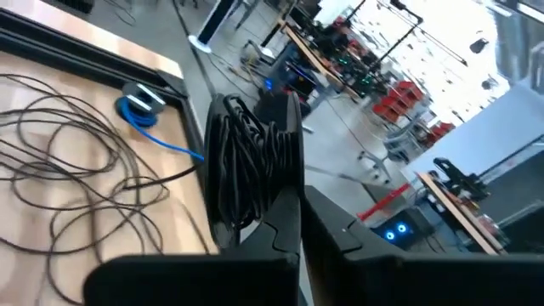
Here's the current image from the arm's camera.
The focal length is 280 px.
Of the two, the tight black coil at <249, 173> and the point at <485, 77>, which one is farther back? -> point at <485, 77>
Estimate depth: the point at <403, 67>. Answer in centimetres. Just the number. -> 477.7
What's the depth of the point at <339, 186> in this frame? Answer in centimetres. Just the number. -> 297.4
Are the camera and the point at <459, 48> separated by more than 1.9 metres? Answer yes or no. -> yes
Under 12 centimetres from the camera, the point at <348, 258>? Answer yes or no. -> yes
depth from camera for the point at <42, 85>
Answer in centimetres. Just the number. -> 35.6
